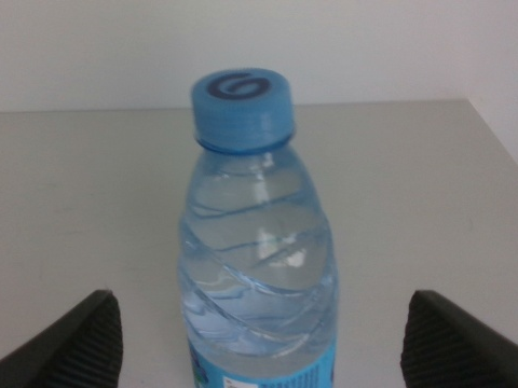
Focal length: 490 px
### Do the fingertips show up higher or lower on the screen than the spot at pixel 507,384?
Higher.

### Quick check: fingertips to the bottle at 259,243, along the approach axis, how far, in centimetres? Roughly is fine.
Around 5 centimetres.

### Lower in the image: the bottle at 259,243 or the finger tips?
The finger tips.

